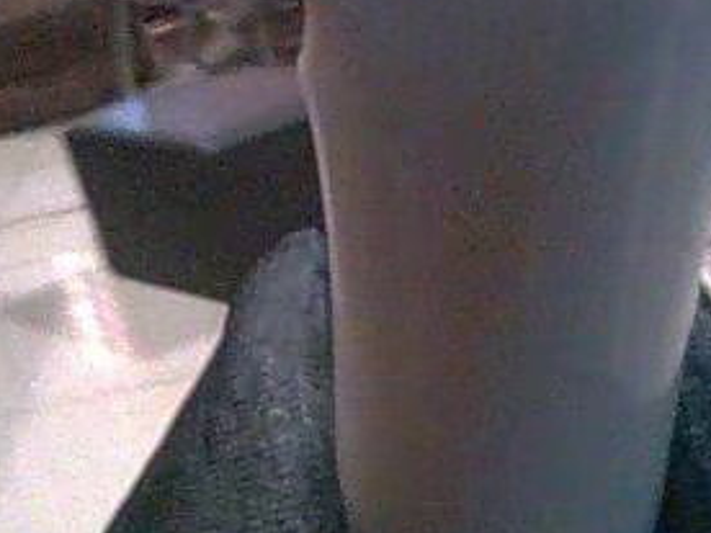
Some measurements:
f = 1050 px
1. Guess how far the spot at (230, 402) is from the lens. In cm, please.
about 7 cm
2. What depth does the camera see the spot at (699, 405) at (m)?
about 0.07 m
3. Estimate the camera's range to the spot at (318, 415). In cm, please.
about 6 cm
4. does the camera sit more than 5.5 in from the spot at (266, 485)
nope
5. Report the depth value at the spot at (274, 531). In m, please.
about 0.06 m
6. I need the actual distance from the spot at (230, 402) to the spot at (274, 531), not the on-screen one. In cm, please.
about 1 cm
